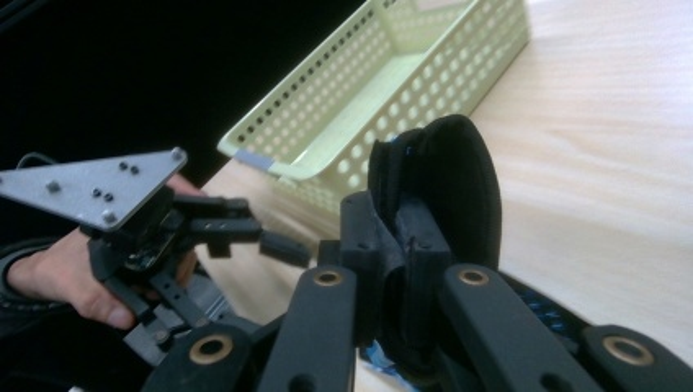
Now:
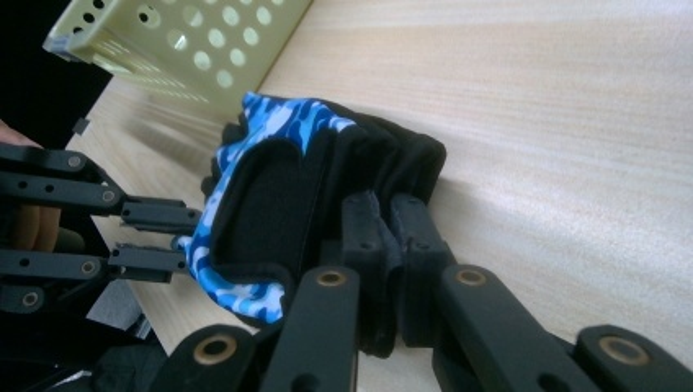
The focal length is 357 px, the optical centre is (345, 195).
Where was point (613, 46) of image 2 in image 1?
[686, 266]
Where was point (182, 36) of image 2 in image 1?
[356, 178]
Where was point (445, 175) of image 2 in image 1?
hidden
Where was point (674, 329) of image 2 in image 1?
out of view
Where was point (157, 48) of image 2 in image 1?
[340, 185]
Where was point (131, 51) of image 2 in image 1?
[324, 185]
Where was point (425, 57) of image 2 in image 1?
[538, 232]
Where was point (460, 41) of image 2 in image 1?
[566, 228]
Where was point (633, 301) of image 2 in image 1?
out of view
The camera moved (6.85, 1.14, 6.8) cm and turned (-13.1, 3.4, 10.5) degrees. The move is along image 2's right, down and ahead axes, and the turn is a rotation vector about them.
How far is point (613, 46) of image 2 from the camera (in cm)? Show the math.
In image 1: (686, 266)
Lens distortion: small
With the camera's turn undone = (686, 266) rotated by (13.1, -3.4, -10.5) degrees = (647, 124)
Parallax in y = 124 - 46 = 78 px
Pixels from centre = 124 - 195 = -71 px
Depth = (focal length × move down - pixels from centre × move ahead) / parallax = (357 × 1.14 - (-71) × 6.8) / 78 = (406.98 - (-482.8)) / 78 = 889.78 / 78 = 11.4 cm
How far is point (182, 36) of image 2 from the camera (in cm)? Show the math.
In image 1: (356, 178)
Lens distortion: small
With the camera's turn undone = (356, 178) rotated by (13.1, -3.4, -10.5) degrees = (324, 94)
Parallax in x = 324 - 182 = 142 px
Pixels from centre = 324 - 345 = -21 px
Depth = (focal length × move right - pixels from centre × move ahead) / parallax = (357 × 6.85 - (-21) × 6.8) / 142 = (2445.45 - (-142.8)) / 142 = 2588.25 / 142 = 18.2 cm
